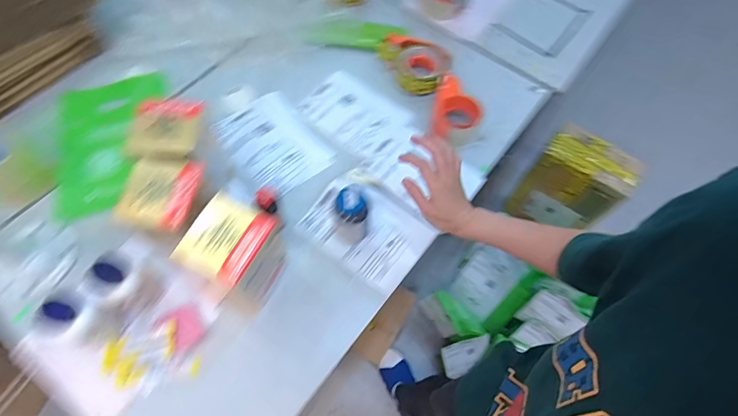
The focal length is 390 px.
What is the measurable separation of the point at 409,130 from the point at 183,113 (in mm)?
410

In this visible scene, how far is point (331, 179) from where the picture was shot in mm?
735

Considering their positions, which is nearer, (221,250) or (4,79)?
(221,250)

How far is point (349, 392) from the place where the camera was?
125.1 centimetres

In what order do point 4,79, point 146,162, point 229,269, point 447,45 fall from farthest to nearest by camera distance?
1. point 447,45
2. point 4,79
3. point 146,162
4. point 229,269

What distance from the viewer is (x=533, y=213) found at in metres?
1.344

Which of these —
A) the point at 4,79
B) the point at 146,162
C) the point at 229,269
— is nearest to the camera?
the point at 229,269

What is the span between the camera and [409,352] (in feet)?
4.256

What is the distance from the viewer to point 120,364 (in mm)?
590

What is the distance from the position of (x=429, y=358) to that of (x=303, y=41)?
1025mm

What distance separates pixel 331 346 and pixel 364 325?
0.065 meters

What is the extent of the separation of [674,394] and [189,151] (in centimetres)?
57.8

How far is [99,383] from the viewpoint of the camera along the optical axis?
0.601 metres

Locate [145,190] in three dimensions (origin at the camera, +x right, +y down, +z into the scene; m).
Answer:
(-0.303, -0.024, 0.532)

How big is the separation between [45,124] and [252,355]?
0.613 m

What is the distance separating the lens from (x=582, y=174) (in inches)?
43.54

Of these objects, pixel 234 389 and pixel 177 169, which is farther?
pixel 234 389

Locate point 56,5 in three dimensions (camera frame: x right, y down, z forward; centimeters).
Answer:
(-58.4, -37.9, 73.6)

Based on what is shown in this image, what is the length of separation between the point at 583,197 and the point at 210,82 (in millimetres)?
1049

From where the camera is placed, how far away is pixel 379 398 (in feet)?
4.104

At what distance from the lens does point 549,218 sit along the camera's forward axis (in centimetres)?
132.0

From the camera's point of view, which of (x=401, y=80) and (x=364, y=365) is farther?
(x=364, y=365)

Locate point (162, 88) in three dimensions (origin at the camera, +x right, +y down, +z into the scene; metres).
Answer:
(-0.426, -0.248, 0.813)
